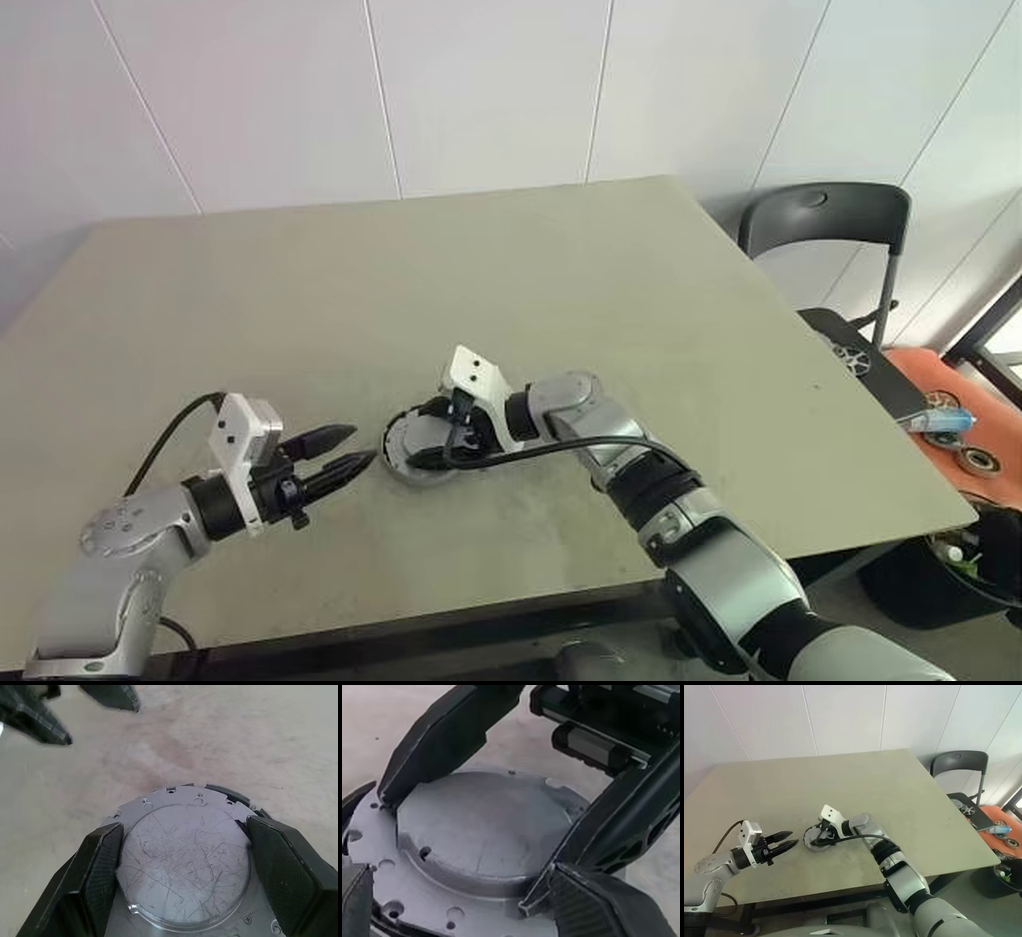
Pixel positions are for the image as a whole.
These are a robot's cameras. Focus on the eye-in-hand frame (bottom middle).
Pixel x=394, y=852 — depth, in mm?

~159 mm.

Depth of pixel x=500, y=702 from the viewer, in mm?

~204 mm.

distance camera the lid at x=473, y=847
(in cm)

~16.1 cm.

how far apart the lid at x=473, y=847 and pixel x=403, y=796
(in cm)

~3.7 cm.

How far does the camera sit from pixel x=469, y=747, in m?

~0.201 m.

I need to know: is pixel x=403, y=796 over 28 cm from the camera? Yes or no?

No.

